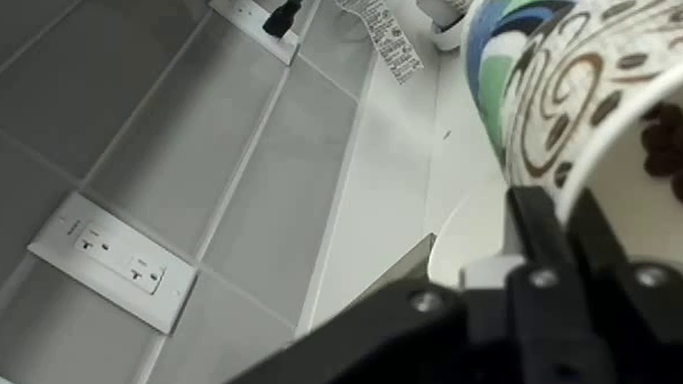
**distance camera point <514, 218>
I need it in metres.**
0.156m

**Please report the distance between the lens and point <564, 60>. I need it in metres.**
0.179m

**Which is more close to camera, point <192, 304> or point <206, 81>?**
point <192, 304>

**point <90, 102> vs point <501, 65>, which is further away**
point <90, 102>

